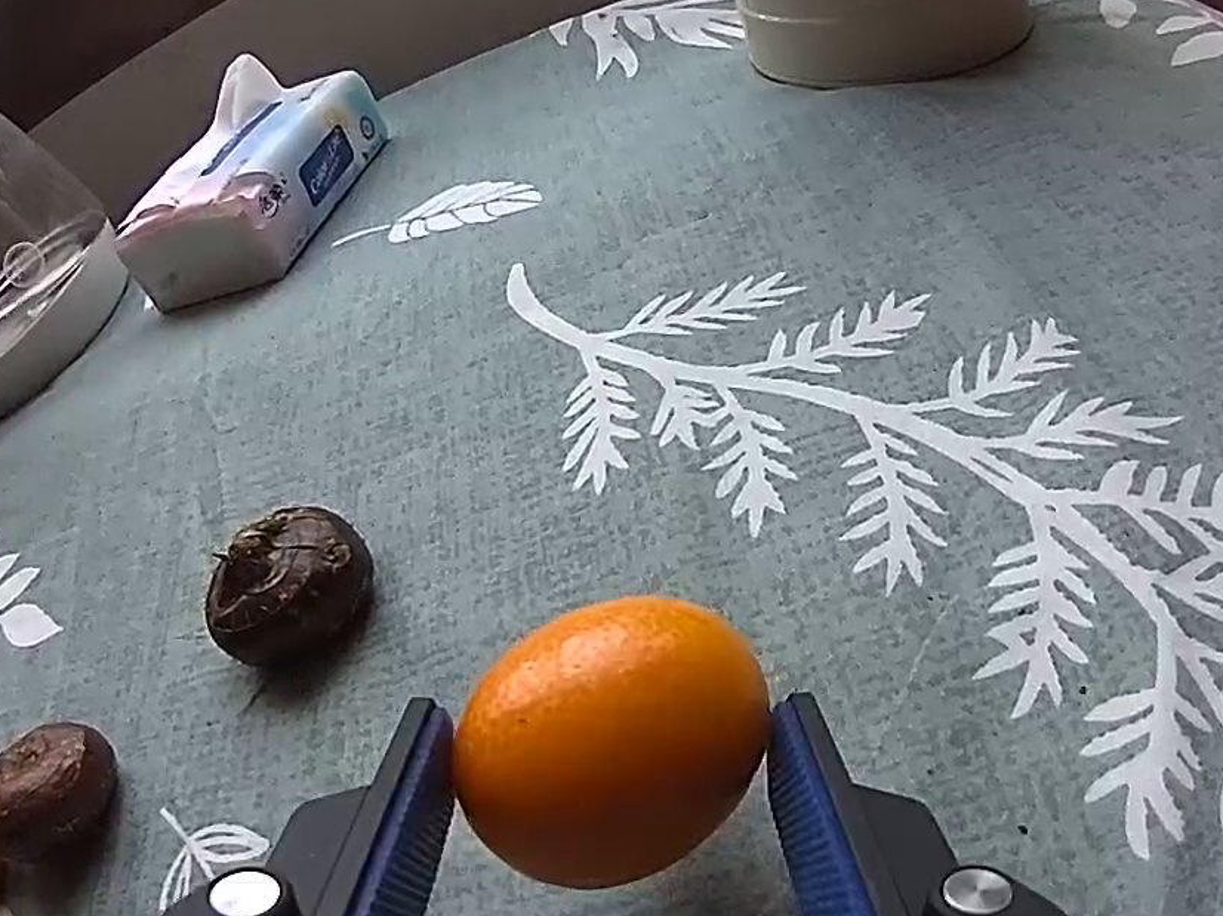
Input: To push the tissue pack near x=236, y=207 toward the large orange near x=615, y=736, which side of the tissue pack does my hand go on, left or right, from the camera's view?
Output: left
Input: Would the tissue pack lead if the large orange near x=615, y=736 and the tissue pack got reeled in toward the camera together?
Output: no
Input: Starting at the tissue pack in the picture, which direction, left or right, leads horizontally to the large orange near x=615, y=736?
Output: right
Input: Moving straight at a fixed speed, which of the large orange near x=615, y=736 or the tissue pack would take the camera fewer seconds to touch?
Output: the large orange
Input: Treating the picture as a map oriented with south at the top, which is further south: the large orange near x=615, y=736 or the tissue pack?
Output: the tissue pack
